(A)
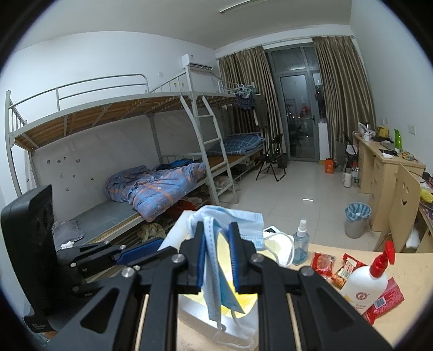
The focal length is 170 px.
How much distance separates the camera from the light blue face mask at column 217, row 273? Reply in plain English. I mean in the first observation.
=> The camera is separated from the light blue face mask at column 217, row 273 by 0.10 metres.
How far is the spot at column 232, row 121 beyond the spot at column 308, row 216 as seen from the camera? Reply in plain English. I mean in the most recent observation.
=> The camera's distance to the spot at column 232, row 121 is greater than its distance to the spot at column 308, row 216 by 2.17 metres.
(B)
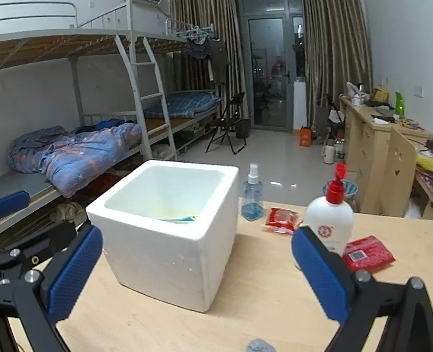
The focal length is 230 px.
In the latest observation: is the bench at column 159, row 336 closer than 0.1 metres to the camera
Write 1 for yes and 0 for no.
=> 0
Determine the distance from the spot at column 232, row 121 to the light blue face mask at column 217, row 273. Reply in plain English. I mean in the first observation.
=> The spot at column 232, row 121 and the light blue face mask at column 217, row 273 are 4.01 metres apart.
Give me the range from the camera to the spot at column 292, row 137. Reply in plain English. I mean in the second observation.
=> In camera coordinates, the spot at column 292, row 137 has a depth of 3.40 metres.
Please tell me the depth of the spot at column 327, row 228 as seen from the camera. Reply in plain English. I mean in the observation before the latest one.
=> The spot at column 327, row 228 sits 1.33 metres from the camera.
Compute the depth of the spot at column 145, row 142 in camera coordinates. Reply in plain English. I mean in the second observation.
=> The estimated depth of the spot at column 145, row 142 from the camera is 1.78 metres.
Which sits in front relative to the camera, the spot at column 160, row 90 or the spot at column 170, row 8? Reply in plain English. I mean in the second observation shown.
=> Between the spot at column 160, row 90 and the spot at column 170, row 8, the one more in the foreground is the spot at column 160, row 90.
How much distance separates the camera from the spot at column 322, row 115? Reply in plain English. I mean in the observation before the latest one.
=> The distance from the camera to the spot at column 322, row 115 is 2.66 metres.
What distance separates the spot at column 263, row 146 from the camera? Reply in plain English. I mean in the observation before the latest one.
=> The spot at column 263, row 146 sits 3.45 metres from the camera.
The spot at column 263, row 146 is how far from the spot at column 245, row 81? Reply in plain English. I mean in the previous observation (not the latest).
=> The distance separating the spot at column 245, row 81 and the spot at column 263, row 146 is roughly 1.52 metres.
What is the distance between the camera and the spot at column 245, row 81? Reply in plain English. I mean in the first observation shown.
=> The distance from the camera to the spot at column 245, row 81 comes out to 3.13 metres.
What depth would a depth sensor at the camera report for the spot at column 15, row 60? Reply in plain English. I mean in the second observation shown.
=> The spot at column 15, row 60 is at a depth of 1.21 metres.
